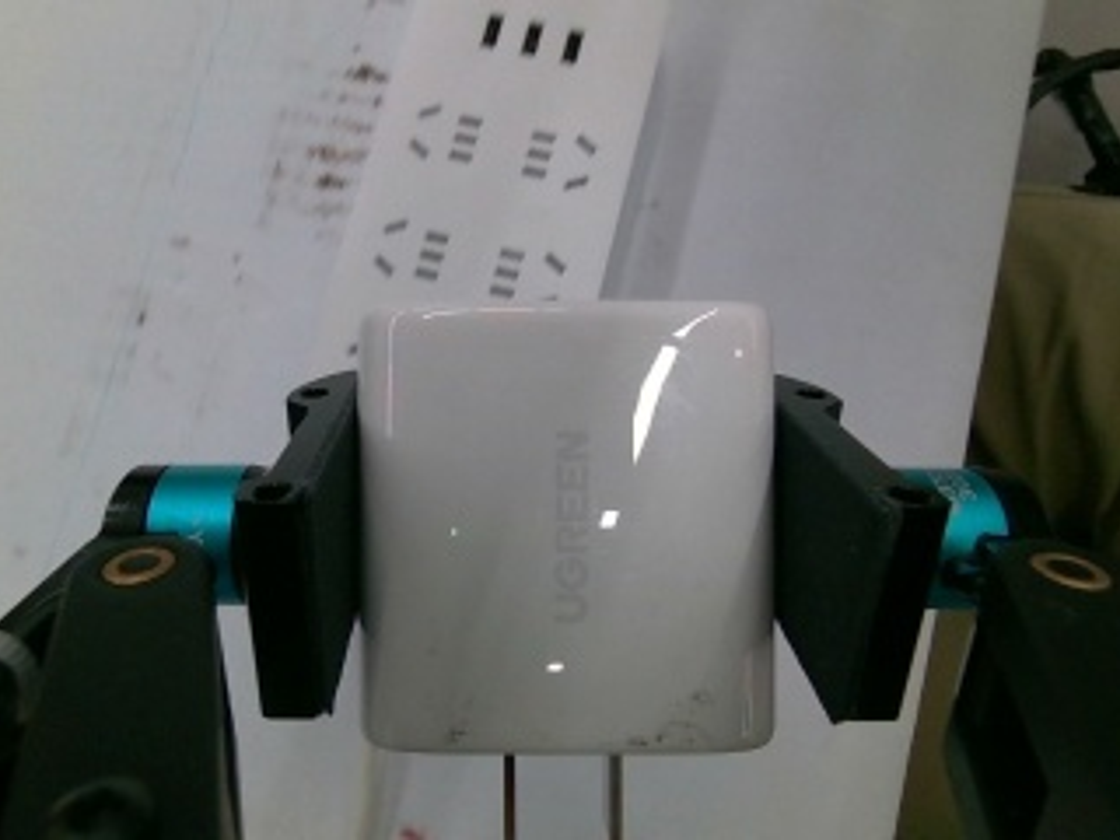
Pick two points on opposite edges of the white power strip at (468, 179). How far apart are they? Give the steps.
Real size ≈ 8.5 cm
Edge pixels: (371, 154), (619, 218)
Size in the image = √((619 - 371)² + (218 - 154)²) = 256 px
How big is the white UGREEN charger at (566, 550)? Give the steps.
Real size ≈ 5.1 cm
Edge pixels: (566, 306), (566, 750)
Size in the image = 750 - 306 = 444 px
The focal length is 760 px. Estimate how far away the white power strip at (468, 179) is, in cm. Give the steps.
Distance = focal length · real size / size in the image = 760 · 8.5 / 256 = 25.2 cm
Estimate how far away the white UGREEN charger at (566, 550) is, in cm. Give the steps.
Distance = focal length · real size / size in the image = 760 · 5.1 / 444 = 8.7 cm
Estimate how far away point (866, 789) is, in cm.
23.2
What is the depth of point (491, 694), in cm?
8.7
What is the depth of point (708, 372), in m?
0.09
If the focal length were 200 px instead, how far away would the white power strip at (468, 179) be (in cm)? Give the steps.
Distance = focal length · real size / size in the image = 200 · 8.5 / 256 = 6.6 cm
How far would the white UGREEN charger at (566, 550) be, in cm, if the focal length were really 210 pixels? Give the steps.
Distance = focal length · real size / size in the image = 210 · 5.1 / 444 = 2.4 cm
